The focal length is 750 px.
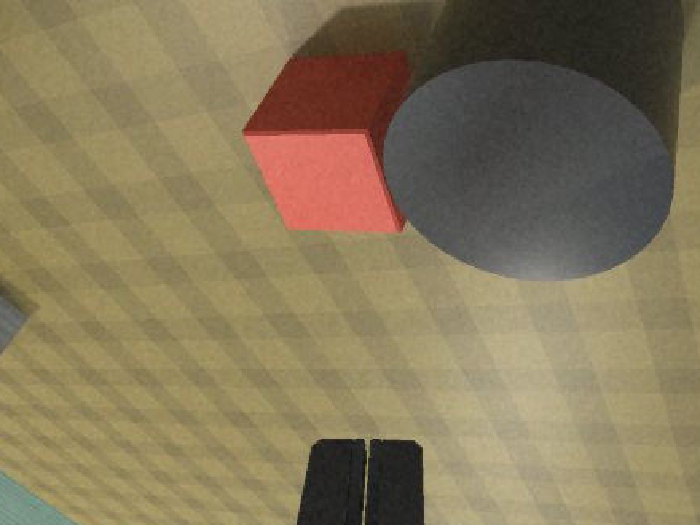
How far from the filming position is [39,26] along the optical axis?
0.622 feet

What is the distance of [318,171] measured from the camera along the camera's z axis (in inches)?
6.08

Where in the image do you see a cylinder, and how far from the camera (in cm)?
(542, 123), 10.8 cm

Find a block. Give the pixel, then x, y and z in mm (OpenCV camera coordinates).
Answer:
(330, 141), at (-4, -24, 147)

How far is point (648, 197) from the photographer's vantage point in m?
0.111

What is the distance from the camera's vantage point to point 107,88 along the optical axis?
198 mm

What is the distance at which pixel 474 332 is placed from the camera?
226 millimetres

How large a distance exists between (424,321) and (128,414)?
0.616ft

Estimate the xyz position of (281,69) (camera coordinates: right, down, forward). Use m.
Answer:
(-0.016, -0.044, 0.174)

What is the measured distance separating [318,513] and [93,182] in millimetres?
150

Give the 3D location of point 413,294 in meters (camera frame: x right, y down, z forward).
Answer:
(0.019, 0.009, 0.221)

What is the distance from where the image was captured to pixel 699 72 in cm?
14.0

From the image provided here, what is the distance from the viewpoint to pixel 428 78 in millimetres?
110

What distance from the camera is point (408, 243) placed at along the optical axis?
0.672ft

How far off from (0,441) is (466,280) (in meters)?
0.347

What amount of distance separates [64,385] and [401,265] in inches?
8.30
